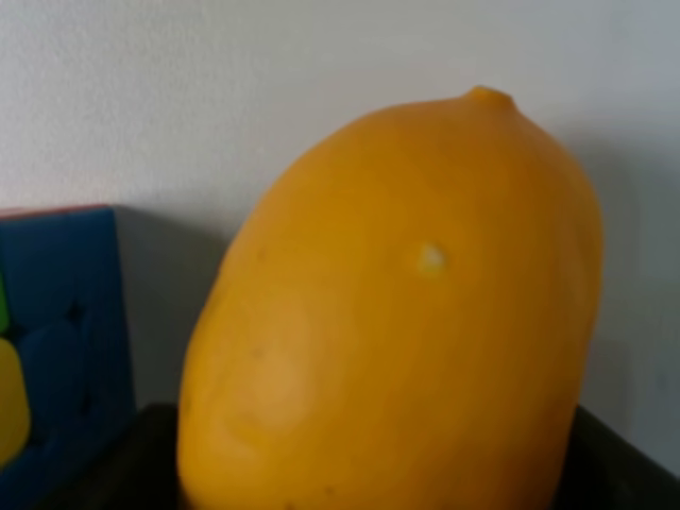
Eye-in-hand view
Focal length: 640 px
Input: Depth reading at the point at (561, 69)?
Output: About 13.9 cm
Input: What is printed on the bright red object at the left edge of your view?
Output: It's mostly dark blue, not bright red.
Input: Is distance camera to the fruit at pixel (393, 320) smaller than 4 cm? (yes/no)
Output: No
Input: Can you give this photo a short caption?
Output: A smooth orange-yellow fruit seen up close at the gripper, with part of a dark blue object to the left.
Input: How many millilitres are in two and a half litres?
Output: 2,500 millilitres.
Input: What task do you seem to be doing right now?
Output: Grasping or holding a piece of fruit.
